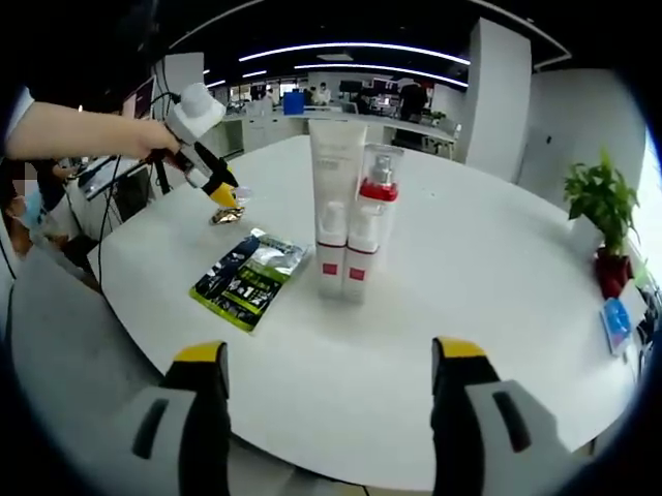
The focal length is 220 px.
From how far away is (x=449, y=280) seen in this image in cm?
27.7

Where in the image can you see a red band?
[381, 191]

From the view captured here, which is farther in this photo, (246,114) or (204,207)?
(246,114)

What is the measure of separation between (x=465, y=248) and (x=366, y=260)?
0.252m

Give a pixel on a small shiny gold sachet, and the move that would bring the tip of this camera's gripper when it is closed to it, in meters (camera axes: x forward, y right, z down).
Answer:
[226, 214], offset (0.271, -0.218, -0.121)

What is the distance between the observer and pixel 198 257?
296mm

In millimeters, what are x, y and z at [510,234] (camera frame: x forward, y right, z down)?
(392, 441, -32)

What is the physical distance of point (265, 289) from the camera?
25.4cm

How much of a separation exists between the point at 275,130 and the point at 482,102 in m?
2.557

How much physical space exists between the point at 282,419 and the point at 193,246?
0.301 metres

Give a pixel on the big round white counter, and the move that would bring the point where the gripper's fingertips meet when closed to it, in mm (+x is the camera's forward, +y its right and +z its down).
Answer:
(495, 300), offset (115, 233, 22)

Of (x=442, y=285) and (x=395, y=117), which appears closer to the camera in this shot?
(x=442, y=285)

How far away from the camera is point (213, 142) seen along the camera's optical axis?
297.5 cm

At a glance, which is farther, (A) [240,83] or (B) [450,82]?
(A) [240,83]

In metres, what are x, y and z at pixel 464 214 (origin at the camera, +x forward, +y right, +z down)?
(0.442, 0.324, -0.079)

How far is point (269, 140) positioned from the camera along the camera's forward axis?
8.462 ft

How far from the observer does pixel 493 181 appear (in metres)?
0.739

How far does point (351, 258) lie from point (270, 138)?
2883 millimetres

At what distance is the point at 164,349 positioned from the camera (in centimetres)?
17.2

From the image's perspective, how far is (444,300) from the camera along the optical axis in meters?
0.248
